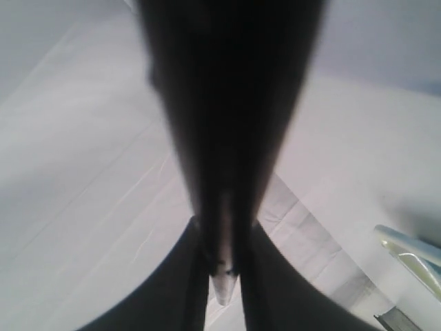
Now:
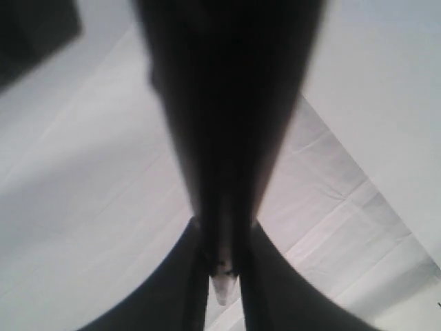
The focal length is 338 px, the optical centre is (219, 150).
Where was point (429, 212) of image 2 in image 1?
[353, 232]
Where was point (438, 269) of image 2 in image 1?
[370, 280]
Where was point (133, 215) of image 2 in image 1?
[57, 259]
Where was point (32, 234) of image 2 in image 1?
out of view
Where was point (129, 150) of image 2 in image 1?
[50, 188]
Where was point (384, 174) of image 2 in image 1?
[311, 198]
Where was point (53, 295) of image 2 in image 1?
out of view
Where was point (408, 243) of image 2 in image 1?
[341, 258]
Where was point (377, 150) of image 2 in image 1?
[301, 177]
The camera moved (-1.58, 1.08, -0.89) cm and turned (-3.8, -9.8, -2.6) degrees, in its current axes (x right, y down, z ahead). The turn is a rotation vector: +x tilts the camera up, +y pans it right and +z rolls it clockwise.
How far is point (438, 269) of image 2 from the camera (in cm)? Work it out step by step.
Same point in image 1: (370, 280)
Lens distortion: small
With the camera's turn undone = (370, 280) rotated by (3.8, 9.8, 2.6) degrees = (435, 274)
Disparity in y = 274 − 269 = 5 px, too small to triangulate
Depth ≈ 98.0 cm
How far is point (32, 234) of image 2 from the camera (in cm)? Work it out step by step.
Same point in image 1: out of view, so can't triangulate
Depth ≈ 55.5 cm
